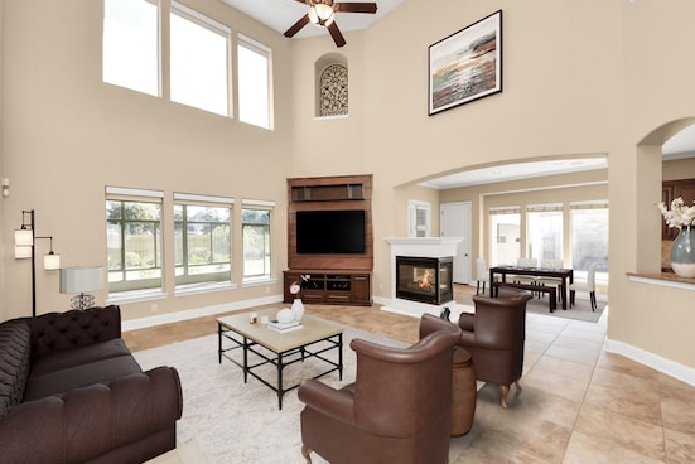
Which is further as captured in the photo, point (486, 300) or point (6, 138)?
point (6, 138)

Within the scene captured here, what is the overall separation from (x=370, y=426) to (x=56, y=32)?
252 inches

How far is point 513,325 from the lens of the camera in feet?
8.79

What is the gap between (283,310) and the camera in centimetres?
333

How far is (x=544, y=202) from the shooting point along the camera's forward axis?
7986mm

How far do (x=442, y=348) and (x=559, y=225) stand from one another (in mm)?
8047

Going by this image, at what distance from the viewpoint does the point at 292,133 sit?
24.0 feet

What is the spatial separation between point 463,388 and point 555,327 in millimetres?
3787

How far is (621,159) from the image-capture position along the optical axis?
3.77 metres

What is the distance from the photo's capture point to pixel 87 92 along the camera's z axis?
4.73 meters

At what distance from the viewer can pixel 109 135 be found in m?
4.90

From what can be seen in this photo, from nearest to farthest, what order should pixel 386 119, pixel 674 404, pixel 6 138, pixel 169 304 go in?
pixel 674 404 < pixel 6 138 < pixel 169 304 < pixel 386 119

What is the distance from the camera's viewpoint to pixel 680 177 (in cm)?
600

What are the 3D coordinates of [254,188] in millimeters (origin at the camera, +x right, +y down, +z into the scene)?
(-1954, -905, 6600)

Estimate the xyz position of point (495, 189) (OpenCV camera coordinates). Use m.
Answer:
(4.09, -1.16, 8.60)

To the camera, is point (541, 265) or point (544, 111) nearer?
point (544, 111)

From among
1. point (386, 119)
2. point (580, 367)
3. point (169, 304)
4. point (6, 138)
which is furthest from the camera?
point (386, 119)

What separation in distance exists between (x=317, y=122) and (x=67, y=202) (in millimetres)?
4726

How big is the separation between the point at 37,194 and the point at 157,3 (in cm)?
378

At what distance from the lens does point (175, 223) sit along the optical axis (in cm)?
577

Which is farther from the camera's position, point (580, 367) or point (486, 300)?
point (580, 367)

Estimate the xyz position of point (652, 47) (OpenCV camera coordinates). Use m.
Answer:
(3.35, -2.02, 3.41)

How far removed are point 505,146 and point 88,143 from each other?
6263mm
